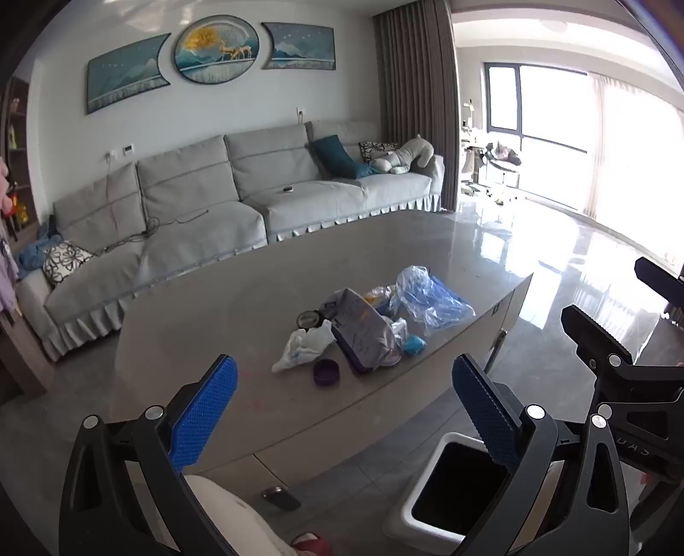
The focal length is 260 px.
Query: Which one is more in the foreground, the spot at (365, 494) or the spot at (214, 449)?
Result: The spot at (214, 449).
Query: What distance is the spot at (418, 344) from the camera at?
Result: Approximately 43 centimeters.
Query: If I'm looking through this camera, how far away is the spot at (345, 140)?
Result: Approximately 214 centimeters.
Query: Where along the depth axis is the spot at (553, 169), counting from the camera?
Result: Approximately 255 centimeters.
Query: Please give distance of the spot at (345, 140) from the spot at (553, 169).
Result: Approximately 302 centimeters.
Query: Please compute the straight-line distance between the spot at (418, 344) and the spot at (442, 459).
Result: Approximately 27 centimeters.
Query: What's the spatial distance between the spot at (365, 494) and the spot at (195, 106)?
Result: Approximately 250 centimeters.
